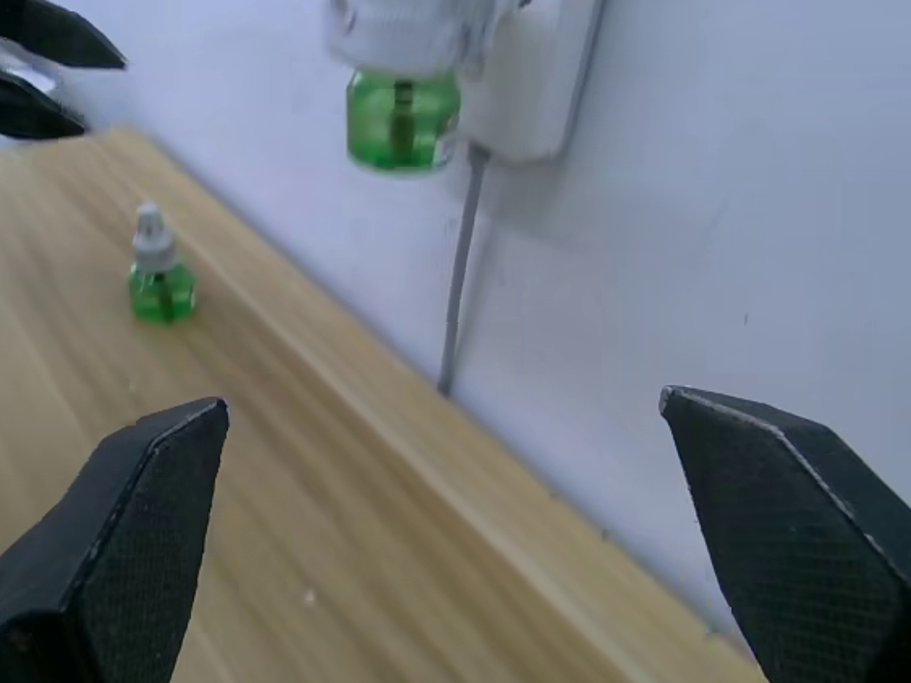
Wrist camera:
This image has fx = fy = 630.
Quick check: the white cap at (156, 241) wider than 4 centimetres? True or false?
False
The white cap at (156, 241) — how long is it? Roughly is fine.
Approximately 4 centimetres.
